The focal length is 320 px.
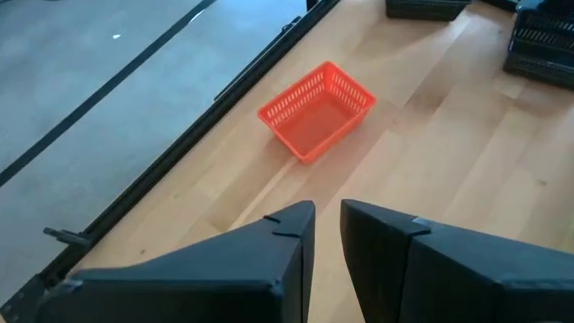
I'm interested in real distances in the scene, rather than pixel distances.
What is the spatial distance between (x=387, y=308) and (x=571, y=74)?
64.0cm

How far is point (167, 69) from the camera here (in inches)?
71.10

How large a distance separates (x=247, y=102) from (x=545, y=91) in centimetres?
51.3

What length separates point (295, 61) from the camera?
61.7 centimetres

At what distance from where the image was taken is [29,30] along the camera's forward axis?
204.9 centimetres

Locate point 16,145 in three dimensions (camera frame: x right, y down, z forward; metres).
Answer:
(-1.398, -0.083, 1.681)

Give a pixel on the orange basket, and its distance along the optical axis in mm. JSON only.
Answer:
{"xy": [315, 109], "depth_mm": 565}

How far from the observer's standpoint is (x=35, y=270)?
1.39 m

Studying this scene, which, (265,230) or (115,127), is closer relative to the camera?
(265,230)

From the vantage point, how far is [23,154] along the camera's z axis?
165.0cm

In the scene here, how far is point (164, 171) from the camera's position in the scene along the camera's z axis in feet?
1.75

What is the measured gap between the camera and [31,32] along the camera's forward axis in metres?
2.04

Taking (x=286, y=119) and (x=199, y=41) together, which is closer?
(x=286, y=119)

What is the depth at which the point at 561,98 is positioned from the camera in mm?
525

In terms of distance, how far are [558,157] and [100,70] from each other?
2079mm

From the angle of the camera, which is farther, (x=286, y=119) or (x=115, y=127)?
(x=115, y=127)

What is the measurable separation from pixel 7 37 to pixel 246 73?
7.519 ft

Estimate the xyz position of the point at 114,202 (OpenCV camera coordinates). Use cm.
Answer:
(-27.0, 6.4, 50.9)
